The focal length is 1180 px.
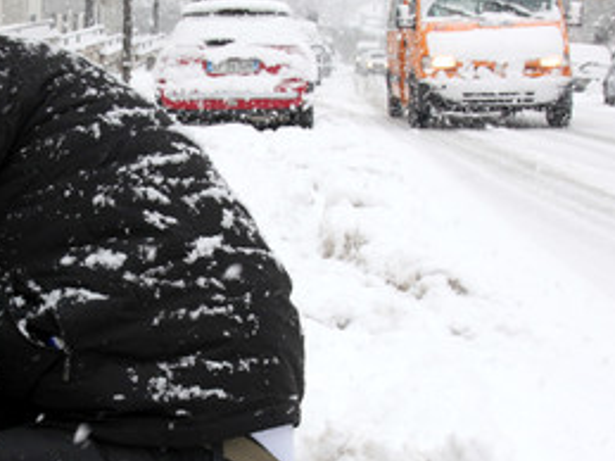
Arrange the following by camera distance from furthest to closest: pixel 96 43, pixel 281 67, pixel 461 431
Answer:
pixel 96 43 > pixel 281 67 > pixel 461 431

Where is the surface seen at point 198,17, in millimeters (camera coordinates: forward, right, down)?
(14156, -1296, -2499)

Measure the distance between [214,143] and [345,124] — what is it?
5.41 m

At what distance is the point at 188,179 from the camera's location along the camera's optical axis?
2.39 m

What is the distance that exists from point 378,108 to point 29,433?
65.2 feet

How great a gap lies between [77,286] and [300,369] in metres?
0.52

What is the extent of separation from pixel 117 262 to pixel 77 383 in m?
0.24

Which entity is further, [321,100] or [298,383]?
[321,100]

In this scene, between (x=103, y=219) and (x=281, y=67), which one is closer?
(x=103, y=219)

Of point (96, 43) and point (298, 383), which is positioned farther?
point (96, 43)

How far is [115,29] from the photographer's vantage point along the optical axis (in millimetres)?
74264

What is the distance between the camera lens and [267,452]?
2.35 metres

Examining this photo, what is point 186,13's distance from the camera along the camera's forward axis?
48.6 feet

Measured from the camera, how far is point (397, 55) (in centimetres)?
1810

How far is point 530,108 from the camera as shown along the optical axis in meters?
16.1

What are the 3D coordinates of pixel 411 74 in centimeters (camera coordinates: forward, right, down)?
(1632, 141, -210)

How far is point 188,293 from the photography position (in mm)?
2255

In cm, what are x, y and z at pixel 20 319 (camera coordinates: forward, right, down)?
(220, -54, 17)

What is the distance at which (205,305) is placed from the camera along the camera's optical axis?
2.26 metres

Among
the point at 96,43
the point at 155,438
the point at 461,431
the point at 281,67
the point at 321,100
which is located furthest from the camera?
the point at 96,43

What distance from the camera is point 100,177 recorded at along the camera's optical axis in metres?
2.30

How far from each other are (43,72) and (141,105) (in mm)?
211

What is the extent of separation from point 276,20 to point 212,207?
38.9 ft
